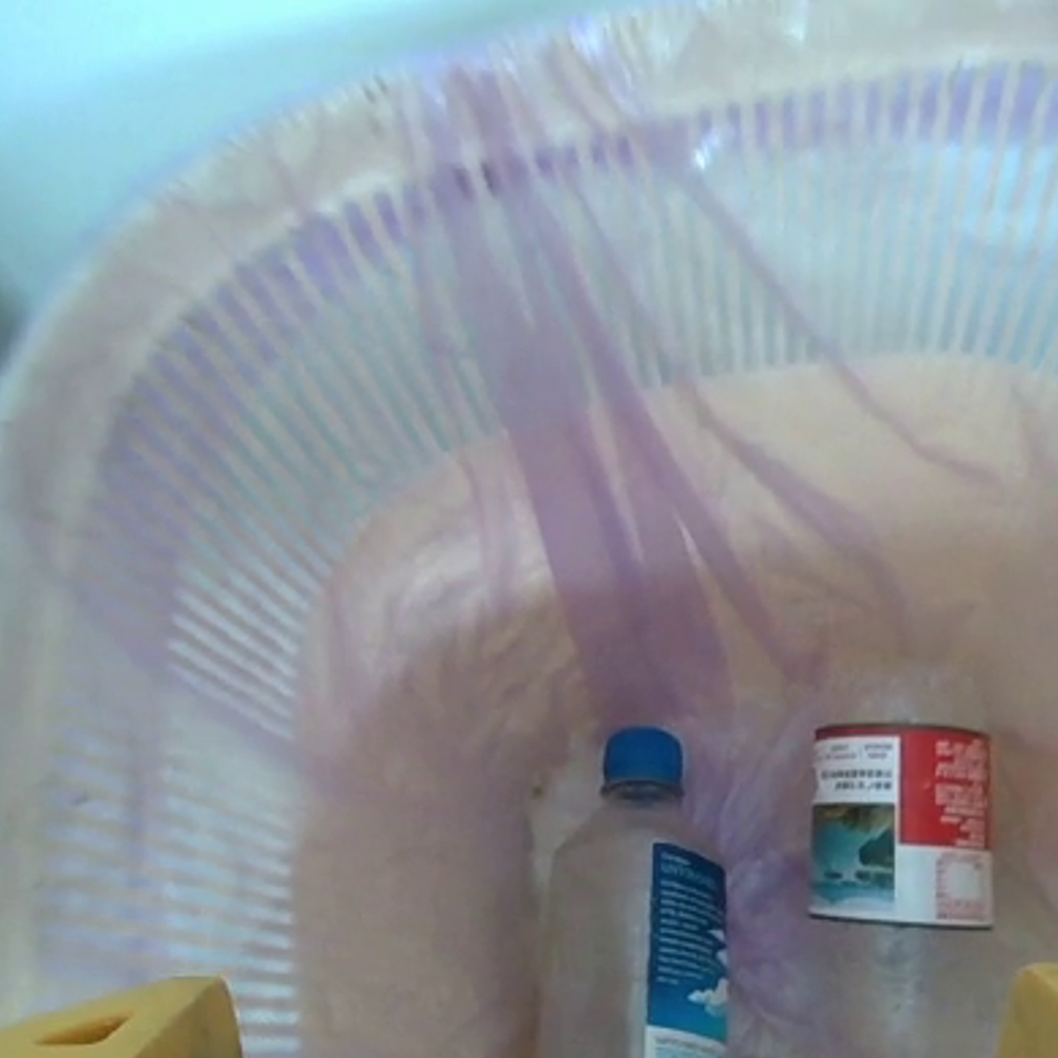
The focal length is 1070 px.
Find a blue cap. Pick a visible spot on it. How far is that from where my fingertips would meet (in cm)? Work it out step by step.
Where the fingertips would meet: pixel (619, 1024), depth ≈ 9.3 cm
Blue cap: pixel (643, 760), depth ≈ 40.7 cm
Ahead = object depth − fingertip depth = 40.7 − 9.3 = 31.4 cm
Right of the fingertips ≈ 1.5 cm
Down from the fingertips ≈ 1.6 cm
Total distance = √(ahead² + right² + down²) = √(31.4² + 1.5² + 1.6²) = 31.5 cm
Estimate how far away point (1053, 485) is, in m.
0.271
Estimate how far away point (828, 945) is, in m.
0.391
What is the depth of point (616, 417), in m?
0.273
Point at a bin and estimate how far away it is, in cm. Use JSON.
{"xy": [150, 654], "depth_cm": 19.0}
